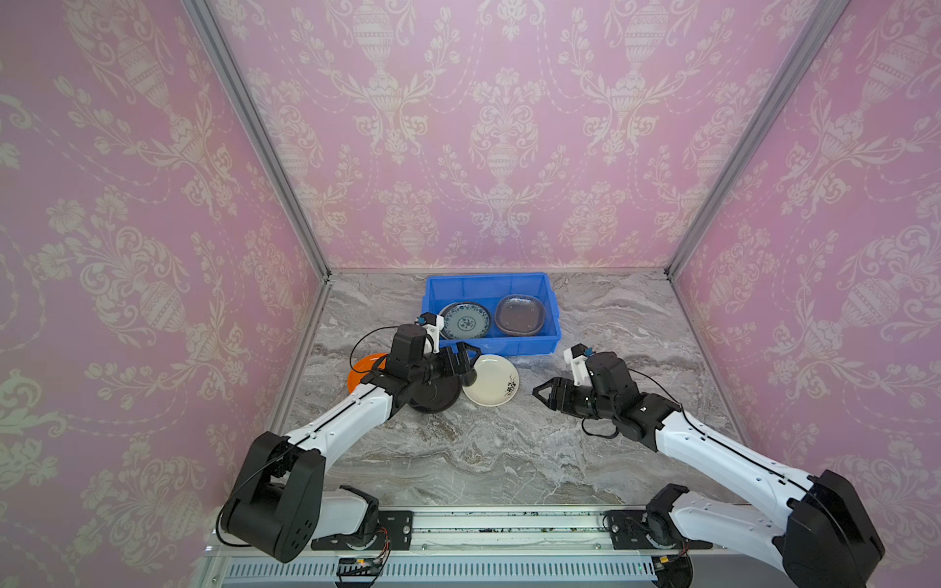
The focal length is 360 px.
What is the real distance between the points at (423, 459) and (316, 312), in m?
0.610
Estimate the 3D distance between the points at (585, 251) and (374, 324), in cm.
71.9
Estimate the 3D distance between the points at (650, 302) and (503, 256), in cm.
49.2
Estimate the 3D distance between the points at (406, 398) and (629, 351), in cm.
67.5
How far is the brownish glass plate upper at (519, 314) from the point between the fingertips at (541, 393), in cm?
32.8
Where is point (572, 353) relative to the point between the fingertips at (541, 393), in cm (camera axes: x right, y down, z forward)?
5.9, -9.6, -3.6
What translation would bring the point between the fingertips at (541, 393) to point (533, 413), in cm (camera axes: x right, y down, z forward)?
-0.3, 7.4, 9.6
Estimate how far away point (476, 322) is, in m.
1.078
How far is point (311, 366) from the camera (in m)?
1.012
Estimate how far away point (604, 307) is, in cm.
113.9
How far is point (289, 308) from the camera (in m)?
1.073
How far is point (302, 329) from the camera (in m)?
1.153
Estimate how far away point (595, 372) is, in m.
0.648
